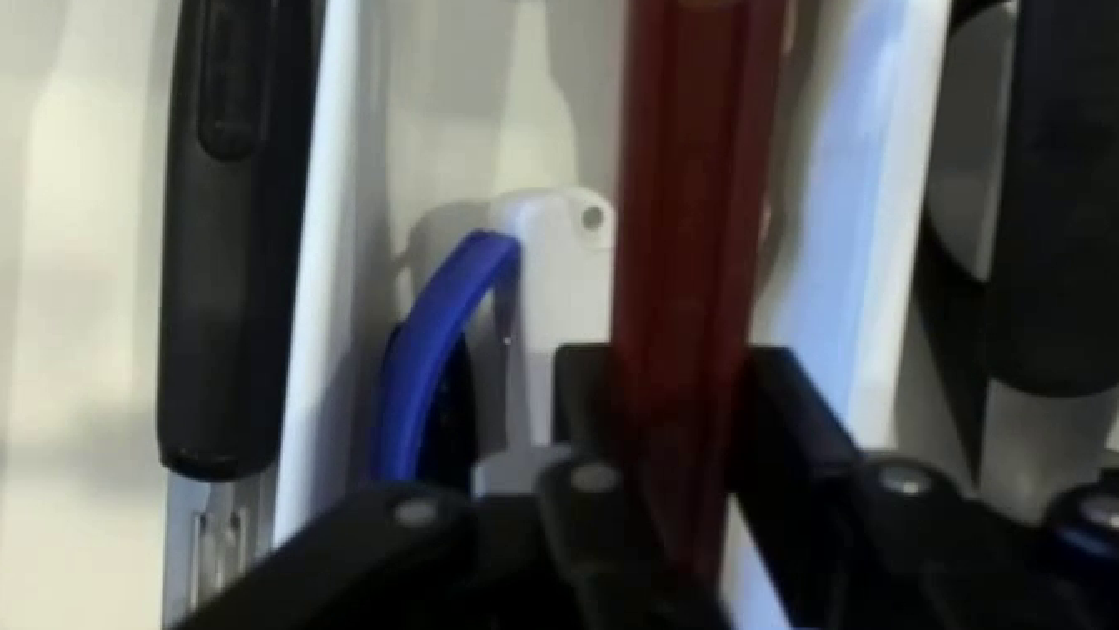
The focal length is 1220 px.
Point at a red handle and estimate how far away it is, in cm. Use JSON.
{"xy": [700, 45], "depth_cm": 14.2}
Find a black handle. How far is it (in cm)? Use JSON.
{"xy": [242, 65], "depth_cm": 22.7}
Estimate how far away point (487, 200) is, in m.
0.246
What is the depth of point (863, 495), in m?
0.125
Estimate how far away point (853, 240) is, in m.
0.211
